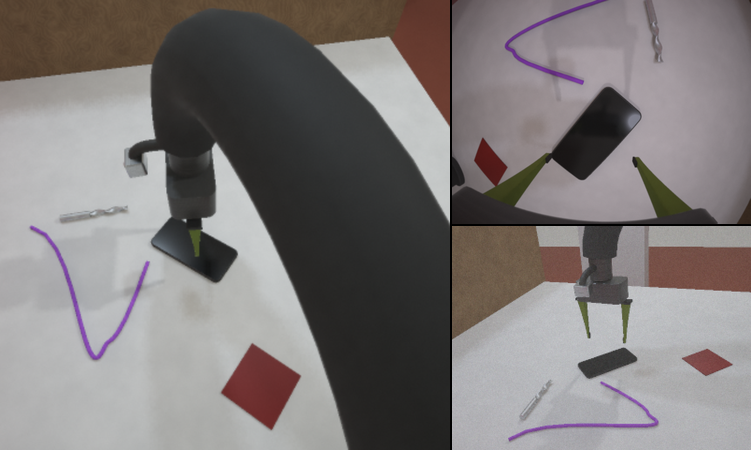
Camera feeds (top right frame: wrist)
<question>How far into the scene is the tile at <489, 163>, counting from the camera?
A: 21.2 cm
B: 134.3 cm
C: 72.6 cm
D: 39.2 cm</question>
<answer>A</answer>
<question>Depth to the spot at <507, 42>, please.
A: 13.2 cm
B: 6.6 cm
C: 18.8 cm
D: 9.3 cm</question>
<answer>C</answer>
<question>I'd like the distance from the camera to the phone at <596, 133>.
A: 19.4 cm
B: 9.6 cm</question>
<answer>A</answer>
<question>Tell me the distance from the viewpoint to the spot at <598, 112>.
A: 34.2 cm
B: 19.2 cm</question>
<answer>B</answer>
